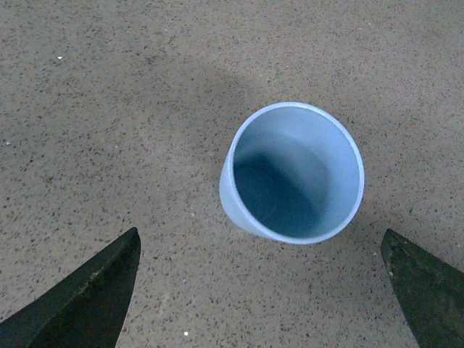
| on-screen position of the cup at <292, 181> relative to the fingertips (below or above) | above |
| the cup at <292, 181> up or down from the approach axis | down |
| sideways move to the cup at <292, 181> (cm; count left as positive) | -4 |
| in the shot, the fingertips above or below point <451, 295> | above |
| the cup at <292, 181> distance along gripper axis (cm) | 12 |
